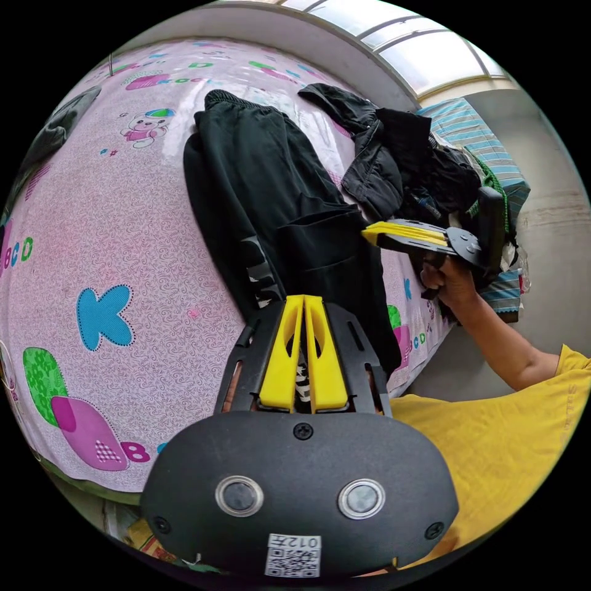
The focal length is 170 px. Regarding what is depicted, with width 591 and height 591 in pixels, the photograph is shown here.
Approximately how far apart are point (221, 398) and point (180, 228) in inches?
7.92

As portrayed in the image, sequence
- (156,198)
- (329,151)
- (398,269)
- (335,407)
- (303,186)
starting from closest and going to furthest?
(335,407) → (156,198) → (303,186) → (329,151) → (398,269)

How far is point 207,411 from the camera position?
166 millimetres

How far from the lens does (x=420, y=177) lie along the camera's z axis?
1.460 feet

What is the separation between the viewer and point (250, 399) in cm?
6.1

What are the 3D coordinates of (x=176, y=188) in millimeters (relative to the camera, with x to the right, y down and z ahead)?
(-158, -146, 164)

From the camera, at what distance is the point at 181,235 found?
0.172 metres

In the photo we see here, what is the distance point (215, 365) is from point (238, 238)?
148 millimetres

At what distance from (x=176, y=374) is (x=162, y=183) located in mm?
241

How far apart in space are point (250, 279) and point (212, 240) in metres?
0.068

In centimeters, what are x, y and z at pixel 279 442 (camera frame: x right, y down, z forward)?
(-0.5, 4.5, 4.3)

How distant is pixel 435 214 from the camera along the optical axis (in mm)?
453

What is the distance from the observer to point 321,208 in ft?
0.862

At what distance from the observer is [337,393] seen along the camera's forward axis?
0.064 m

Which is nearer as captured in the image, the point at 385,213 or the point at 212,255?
the point at 212,255

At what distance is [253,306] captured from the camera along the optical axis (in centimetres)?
20.5

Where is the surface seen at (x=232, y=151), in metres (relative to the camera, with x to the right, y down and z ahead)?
(-0.089, -0.204, 0.175)

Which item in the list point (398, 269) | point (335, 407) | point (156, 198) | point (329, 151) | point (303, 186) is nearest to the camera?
point (335, 407)

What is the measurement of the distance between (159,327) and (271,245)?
16.5 centimetres

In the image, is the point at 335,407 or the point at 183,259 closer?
the point at 335,407

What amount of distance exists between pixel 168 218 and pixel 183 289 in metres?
0.091

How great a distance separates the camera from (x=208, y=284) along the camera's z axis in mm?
189
